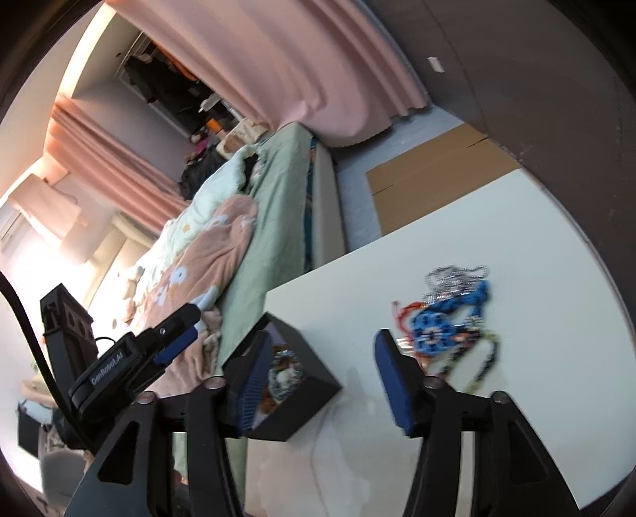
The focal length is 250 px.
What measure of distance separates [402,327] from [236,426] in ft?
0.681

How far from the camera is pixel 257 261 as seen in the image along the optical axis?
529mm

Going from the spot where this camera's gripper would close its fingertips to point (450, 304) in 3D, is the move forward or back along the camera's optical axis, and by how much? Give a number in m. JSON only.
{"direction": "forward", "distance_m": 0.077}

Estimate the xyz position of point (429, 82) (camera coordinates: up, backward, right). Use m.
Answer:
(1.162, -1.040, 0.650)

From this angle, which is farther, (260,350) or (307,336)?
(307,336)

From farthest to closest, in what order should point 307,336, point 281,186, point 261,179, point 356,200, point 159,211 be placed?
point 159,211
point 356,200
point 261,179
point 281,186
point 307,336

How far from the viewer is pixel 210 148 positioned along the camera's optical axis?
161.4 centimetres

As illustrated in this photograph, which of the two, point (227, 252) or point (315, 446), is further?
point (227, 252)

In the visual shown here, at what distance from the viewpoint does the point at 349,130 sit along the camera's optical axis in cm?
130.1

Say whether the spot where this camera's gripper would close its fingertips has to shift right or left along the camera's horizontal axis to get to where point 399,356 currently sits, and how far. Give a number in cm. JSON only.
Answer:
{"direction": "right", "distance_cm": 3.0}

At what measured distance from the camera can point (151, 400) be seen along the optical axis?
0.060 metres

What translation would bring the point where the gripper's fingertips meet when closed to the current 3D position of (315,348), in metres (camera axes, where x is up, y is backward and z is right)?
(-0.055, -0.165, -0.008)

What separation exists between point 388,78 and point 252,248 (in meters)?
1.356

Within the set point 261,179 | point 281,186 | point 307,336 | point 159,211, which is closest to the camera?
point 307,336

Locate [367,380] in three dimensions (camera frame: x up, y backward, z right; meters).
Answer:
(-0.108, -0.230, 0.047)

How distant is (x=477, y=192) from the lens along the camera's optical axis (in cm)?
25.0

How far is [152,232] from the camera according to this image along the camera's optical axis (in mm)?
2048

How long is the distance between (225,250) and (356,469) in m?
0.588

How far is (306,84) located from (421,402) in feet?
5.193

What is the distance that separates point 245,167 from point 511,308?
100.5cm

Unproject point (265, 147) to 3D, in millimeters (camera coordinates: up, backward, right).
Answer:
(703, -1212, -312)

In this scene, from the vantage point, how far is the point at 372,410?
208 mm

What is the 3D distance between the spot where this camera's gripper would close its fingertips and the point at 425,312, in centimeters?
12.9

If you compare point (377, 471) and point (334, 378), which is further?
point (334, 378)

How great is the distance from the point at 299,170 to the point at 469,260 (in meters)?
0.807

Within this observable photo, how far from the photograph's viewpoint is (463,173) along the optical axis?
0.841m

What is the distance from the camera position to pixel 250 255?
57.2 cm
